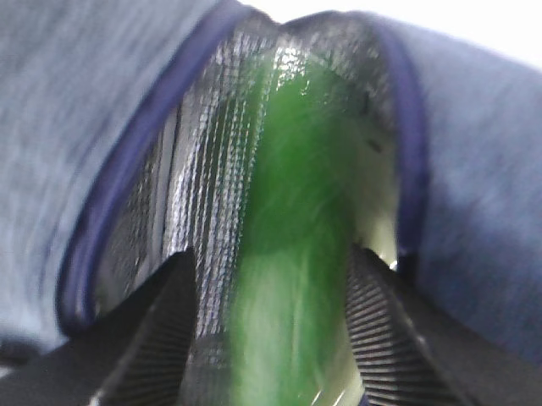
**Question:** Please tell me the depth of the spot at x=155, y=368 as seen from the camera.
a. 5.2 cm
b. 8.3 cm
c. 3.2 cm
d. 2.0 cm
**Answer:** b.

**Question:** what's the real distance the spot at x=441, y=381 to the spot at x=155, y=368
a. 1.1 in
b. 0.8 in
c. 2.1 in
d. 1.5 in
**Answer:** c.

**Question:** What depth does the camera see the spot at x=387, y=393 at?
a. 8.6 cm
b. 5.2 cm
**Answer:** a.

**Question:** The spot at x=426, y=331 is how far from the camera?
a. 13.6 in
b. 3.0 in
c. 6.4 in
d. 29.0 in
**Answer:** b.

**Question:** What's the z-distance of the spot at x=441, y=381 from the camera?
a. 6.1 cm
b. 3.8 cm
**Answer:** a.

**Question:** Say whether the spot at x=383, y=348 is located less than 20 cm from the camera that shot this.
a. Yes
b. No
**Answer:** a.

